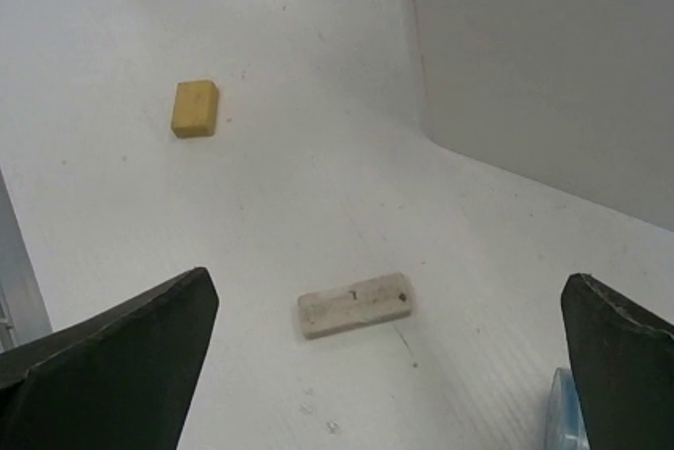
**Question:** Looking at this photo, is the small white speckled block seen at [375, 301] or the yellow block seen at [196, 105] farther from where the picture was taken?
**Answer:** The yellow block

